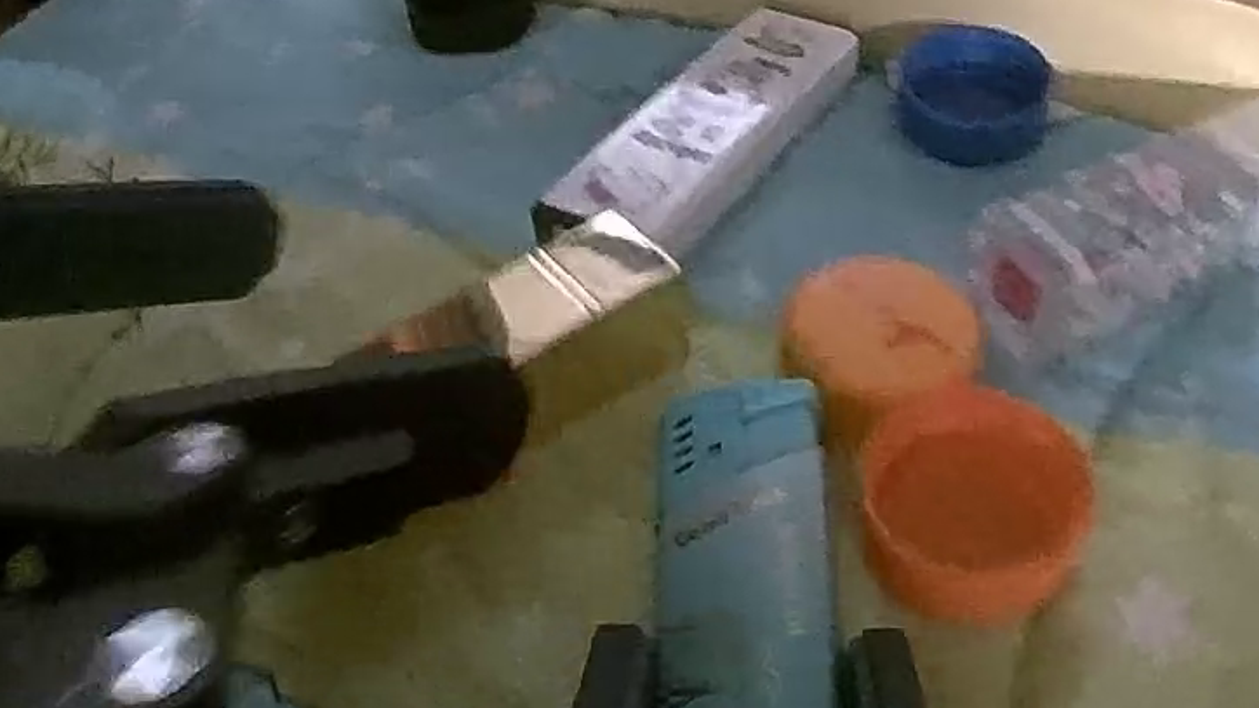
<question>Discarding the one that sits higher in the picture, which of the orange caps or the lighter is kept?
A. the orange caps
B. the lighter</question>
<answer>B</answer>
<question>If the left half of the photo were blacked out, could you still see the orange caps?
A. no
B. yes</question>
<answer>B</answer>
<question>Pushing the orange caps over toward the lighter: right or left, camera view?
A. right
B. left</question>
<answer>B</answer>
